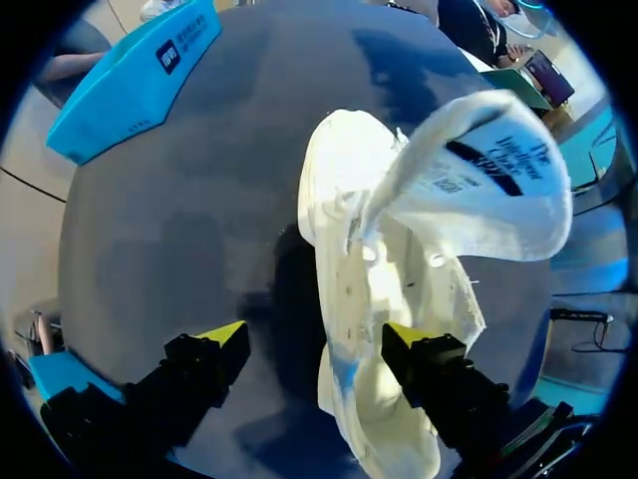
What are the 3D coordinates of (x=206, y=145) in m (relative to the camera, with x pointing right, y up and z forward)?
(-0.132, 0.118, 0.207)

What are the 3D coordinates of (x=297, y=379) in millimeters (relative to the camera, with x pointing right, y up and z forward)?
(-18, -127, 169)

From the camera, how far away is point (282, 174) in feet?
0.660

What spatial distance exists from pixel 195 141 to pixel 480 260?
371 mm

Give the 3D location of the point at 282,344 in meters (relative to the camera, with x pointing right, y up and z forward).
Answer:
(-0.031, -0.091, 0.174)

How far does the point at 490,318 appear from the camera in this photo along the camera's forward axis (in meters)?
0.179

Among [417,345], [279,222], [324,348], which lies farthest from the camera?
[279,222]

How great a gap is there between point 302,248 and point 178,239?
13.2cm

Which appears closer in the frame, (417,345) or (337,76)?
(417,345)

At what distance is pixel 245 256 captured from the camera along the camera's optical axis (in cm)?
18.7

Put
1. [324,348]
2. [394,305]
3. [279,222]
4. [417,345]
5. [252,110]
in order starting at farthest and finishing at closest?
[252,110] > [279,222] > [324,348] > [394,305] > [417,345]

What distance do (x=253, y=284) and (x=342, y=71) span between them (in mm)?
312

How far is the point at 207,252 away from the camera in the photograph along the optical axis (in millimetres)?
187

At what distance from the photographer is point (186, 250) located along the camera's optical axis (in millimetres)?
186

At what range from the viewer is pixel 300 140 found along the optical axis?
0.209m

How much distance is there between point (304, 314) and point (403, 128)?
239 mm

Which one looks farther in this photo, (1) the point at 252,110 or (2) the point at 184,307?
(1) the point at 252,110

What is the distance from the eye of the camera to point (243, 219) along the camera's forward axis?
19.3cm

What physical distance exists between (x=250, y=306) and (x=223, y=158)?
160 millimetres

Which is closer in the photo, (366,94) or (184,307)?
(184,307)

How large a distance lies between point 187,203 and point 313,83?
22.3 cm

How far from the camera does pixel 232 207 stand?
0.639ft

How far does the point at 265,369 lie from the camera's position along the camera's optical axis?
169mm
